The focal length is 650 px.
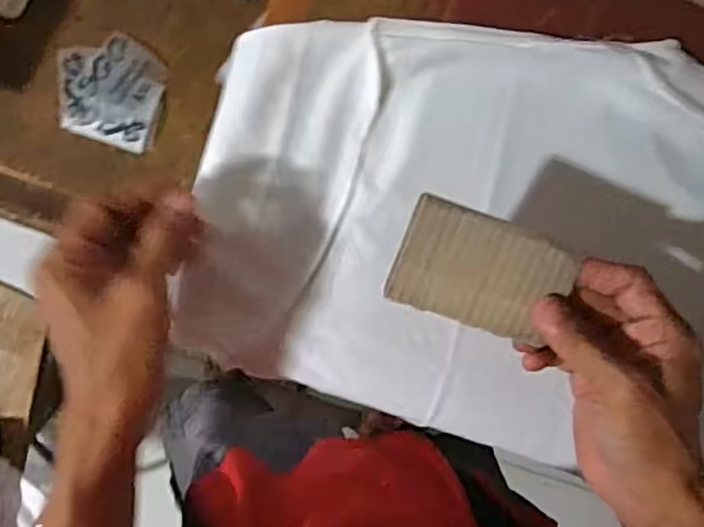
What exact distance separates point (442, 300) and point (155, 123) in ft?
1.063

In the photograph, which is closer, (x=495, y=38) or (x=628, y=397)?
(x=628, y=397)

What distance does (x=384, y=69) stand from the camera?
410 millimetres

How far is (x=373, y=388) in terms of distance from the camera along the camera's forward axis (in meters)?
0.409

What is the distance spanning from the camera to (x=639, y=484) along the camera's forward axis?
1.040 feet

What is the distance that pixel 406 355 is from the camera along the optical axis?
40.7 centimetres

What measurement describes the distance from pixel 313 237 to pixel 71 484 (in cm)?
19.0

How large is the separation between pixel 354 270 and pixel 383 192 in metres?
0.053

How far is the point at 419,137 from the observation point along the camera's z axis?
1.360 feet

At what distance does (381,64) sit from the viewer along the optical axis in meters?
0.409

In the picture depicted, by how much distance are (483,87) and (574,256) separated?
138mm

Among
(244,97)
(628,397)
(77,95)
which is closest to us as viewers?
(628,397)

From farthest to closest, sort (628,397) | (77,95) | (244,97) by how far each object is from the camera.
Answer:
(77,95), (244,97), (628,397)

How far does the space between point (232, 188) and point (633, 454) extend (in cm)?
26.6

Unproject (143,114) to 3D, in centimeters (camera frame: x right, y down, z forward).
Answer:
(-17.2, -12.3, 53.8)

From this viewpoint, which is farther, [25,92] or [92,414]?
[25,92]

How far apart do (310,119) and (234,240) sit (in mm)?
91

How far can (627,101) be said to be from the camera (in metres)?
0.428

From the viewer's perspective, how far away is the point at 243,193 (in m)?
0.403

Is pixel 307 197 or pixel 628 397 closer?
pixel 628 397

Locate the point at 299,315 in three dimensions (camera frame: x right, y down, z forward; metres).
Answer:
(-0.032, 0.032, 0.401)

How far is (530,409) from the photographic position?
41.9cm

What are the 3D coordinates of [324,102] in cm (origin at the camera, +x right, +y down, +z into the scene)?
(-1.7, -10.2, 41.2)
